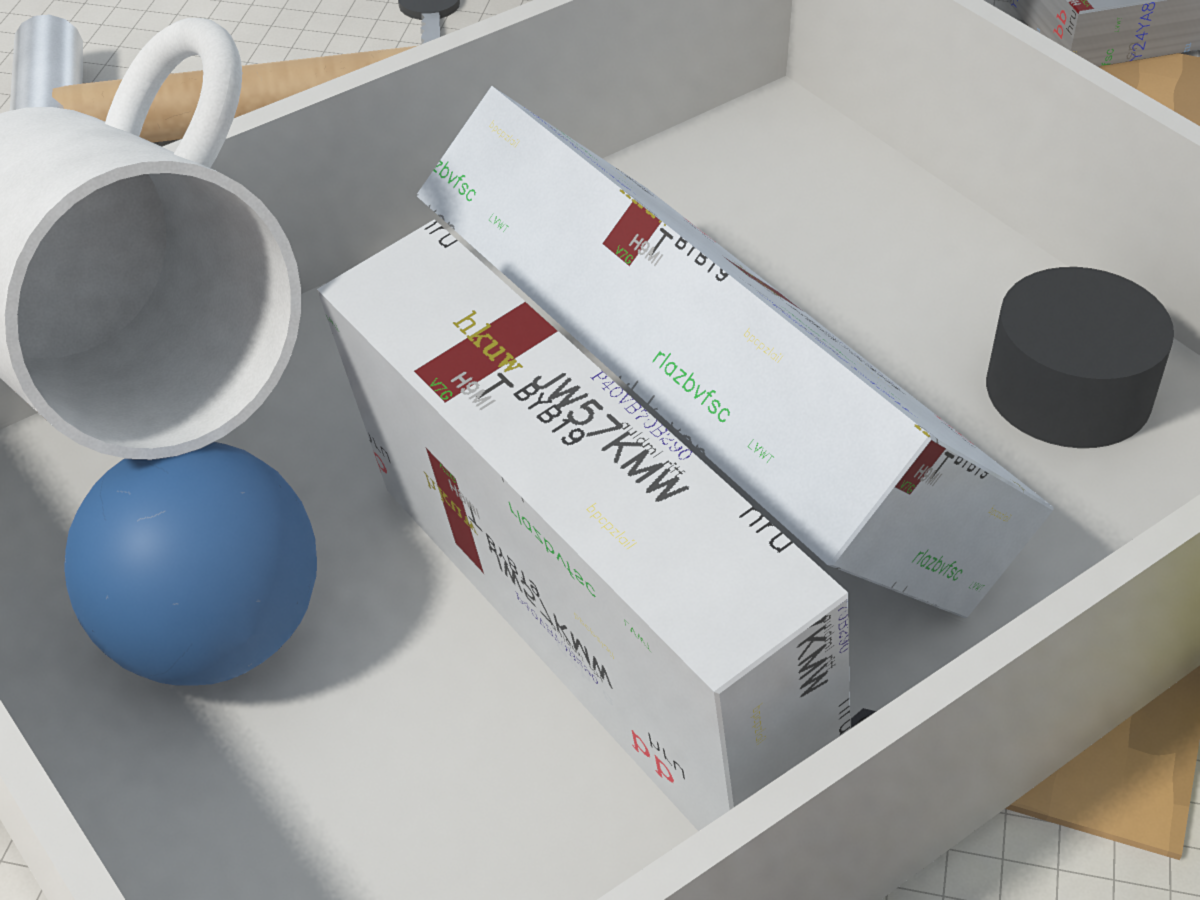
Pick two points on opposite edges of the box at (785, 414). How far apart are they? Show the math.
Physical size ≈ 20.7 cm
Opposite edges: (448, 149), (996, 579)
Size in the image = √((996 - 448)² + (579 - 149)²) = 697 px
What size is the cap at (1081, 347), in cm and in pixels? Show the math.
Physical size ≈ 6.0 cm
Opposite edges: (1059, 445), (1099, 270)
Size in the image = √((1099 - 1059)² + (445 - 270)²) = 180 px
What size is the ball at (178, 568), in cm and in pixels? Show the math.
Physical size ≈ 6.5 cm
Opposite edges: (67, 589), (315, 544)
Size in the image = √((315 - 67)² + (589 - 544)²) = 252 px
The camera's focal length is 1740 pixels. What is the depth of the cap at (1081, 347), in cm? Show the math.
Depth = focal length · physical size / size in the image = 1740 · 6.0 / 180 = 58.0 cm
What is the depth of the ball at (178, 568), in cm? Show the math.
Depth = focal length · physical size / size in the image = 1740 · 6.5 / 252 = 44.9 cm
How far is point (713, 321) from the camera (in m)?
0.463
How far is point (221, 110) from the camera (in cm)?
44.8
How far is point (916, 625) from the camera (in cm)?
49.9
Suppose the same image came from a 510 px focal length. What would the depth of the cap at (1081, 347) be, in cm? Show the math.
Depth = focal length · physical size / size in the image = 510 · 6.0 / 180 = 17.0 cm
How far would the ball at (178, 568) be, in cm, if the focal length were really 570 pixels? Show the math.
Depth = focal length · physical size / size in the image = 570 · 6.5 / 252 = 14.7 cm
